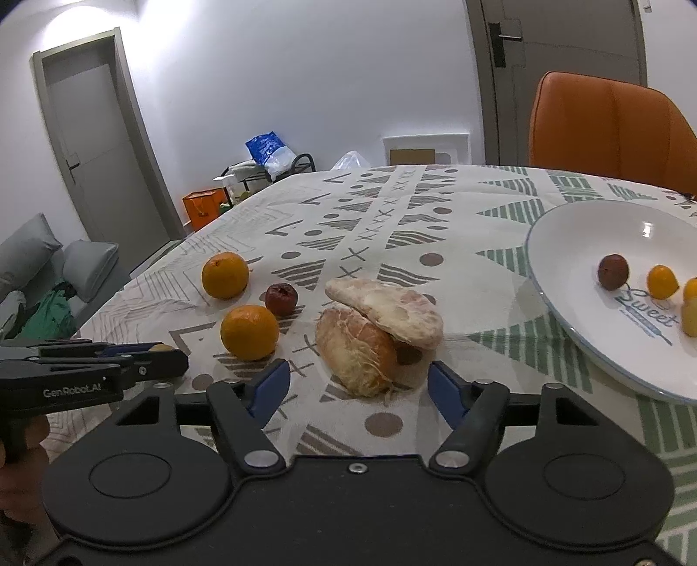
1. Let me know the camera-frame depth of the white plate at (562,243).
Approximately 202 mm
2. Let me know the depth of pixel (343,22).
Approximately 1266 mm
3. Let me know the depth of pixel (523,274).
Approximately 218 mm
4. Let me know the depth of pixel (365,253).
Approximately 268 mm
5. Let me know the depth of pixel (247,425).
Approximately 68 mm
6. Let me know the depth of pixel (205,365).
Approximately 209 mm
